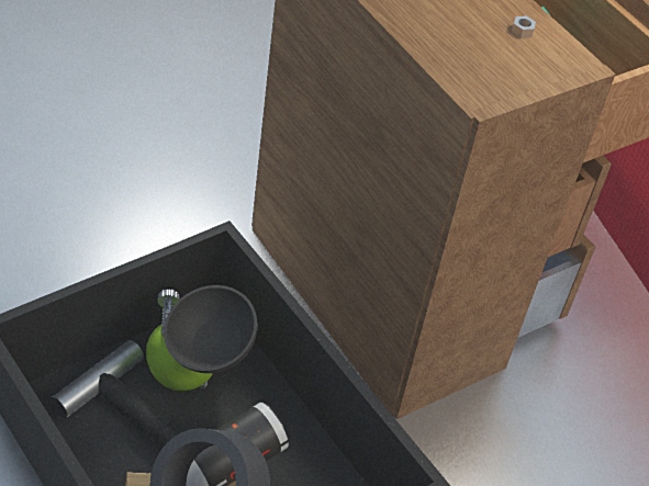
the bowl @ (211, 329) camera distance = 4.3 ft
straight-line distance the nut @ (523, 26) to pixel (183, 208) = 1.9 ft
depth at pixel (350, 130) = 4.0 ft
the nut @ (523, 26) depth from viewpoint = 3.7 ft
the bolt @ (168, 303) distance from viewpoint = 4.3 ft
